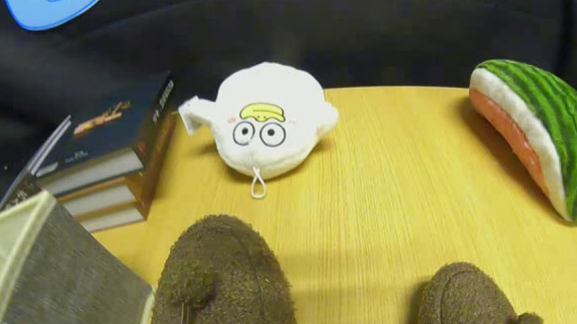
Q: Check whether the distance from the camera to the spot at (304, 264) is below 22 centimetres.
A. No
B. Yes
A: A
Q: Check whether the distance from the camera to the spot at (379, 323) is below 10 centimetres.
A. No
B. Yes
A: A
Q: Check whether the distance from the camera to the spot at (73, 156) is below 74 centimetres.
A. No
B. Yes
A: B
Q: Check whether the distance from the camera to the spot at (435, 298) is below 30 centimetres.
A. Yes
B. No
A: A
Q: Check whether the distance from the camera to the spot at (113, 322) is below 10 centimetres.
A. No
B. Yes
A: A
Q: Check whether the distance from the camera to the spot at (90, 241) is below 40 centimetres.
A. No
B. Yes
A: B
